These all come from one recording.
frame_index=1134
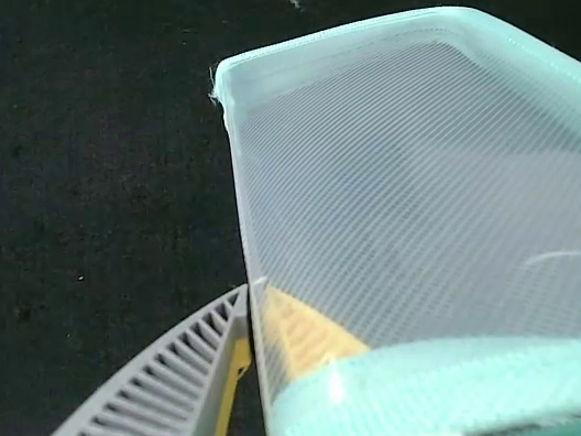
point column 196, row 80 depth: 9 in
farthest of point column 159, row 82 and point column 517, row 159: Point column 159, row 82
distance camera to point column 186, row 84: 9 in
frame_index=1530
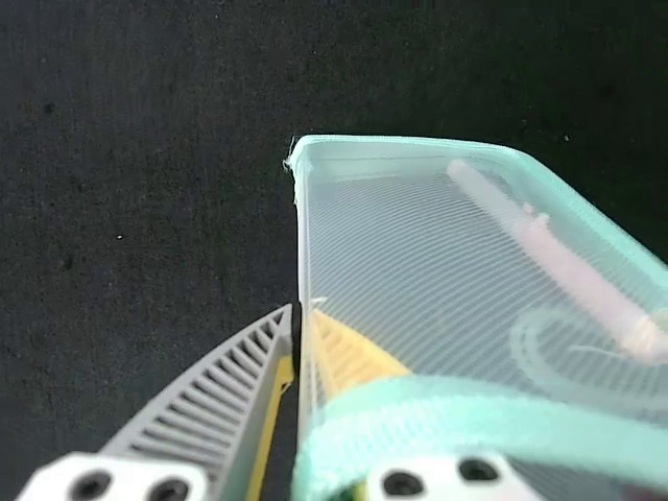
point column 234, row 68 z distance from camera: 9 in
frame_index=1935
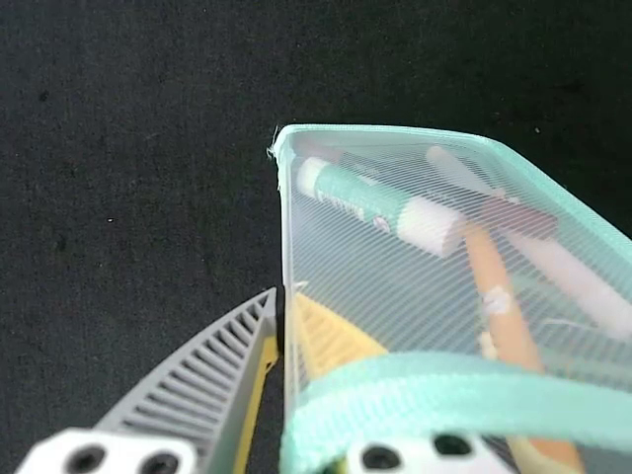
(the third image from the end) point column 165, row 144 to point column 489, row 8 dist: 6 in
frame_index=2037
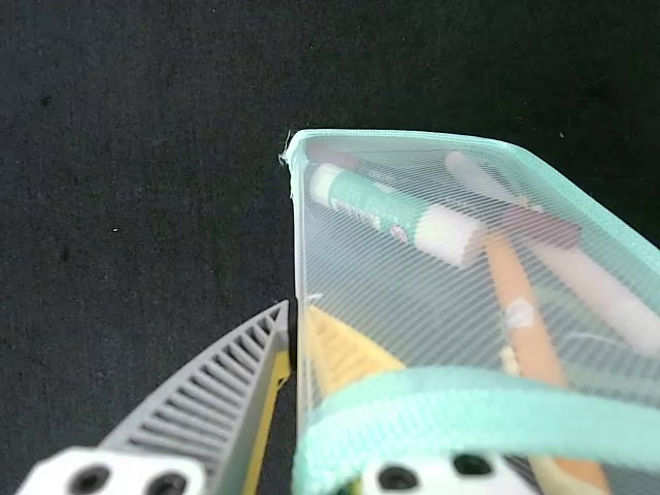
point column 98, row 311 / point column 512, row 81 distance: 9 in
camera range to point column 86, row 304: 10 in
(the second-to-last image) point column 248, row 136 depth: 9 in
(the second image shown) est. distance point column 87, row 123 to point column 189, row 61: 2 in
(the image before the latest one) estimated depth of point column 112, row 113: 9 in
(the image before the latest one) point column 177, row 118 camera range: 9 in
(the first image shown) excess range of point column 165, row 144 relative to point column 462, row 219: 2 in
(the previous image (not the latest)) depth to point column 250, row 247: 9 in
